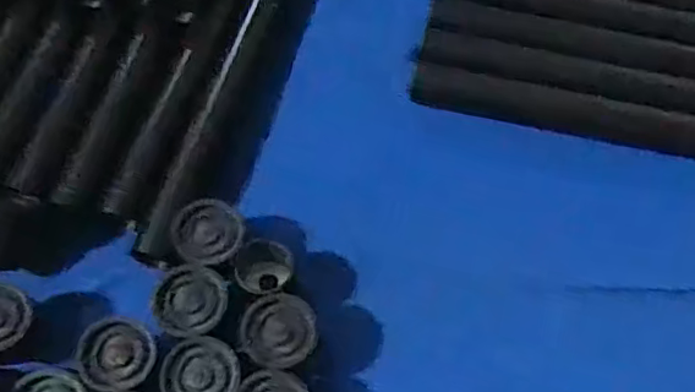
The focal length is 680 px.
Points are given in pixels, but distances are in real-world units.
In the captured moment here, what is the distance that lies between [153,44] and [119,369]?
0.193m

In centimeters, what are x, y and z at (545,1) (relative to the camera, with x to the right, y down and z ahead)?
(13.0, -12.8, 45.0)

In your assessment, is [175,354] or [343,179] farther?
[343,179]

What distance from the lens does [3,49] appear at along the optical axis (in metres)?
0.399

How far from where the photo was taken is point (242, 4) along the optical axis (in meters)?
0.426

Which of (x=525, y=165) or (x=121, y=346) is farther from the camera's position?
(x=525, y=165)

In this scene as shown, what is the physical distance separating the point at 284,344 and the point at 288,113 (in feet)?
0.485

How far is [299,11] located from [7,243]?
0.724 feet

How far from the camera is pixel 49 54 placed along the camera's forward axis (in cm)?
40.1

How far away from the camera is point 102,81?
398 mm

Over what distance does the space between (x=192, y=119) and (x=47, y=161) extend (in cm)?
8.1

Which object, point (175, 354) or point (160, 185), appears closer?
point (175, 354)

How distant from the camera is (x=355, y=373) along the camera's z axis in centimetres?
34.2

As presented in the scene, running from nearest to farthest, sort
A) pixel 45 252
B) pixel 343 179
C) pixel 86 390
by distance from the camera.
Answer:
pixel 86 390, pixel 45 252, pixel 343 179

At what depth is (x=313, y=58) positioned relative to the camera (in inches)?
16.87

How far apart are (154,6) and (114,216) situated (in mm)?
132

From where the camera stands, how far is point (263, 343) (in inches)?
12.60

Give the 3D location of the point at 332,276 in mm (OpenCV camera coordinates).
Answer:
(-8, 42, 359)

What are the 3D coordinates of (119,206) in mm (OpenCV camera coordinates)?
(-122, 6, 365)

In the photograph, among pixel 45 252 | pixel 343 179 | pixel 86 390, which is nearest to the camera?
pixel 86 390

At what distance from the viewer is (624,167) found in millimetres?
413

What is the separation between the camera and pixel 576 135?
1.397 feet

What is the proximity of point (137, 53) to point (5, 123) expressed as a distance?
0.083m
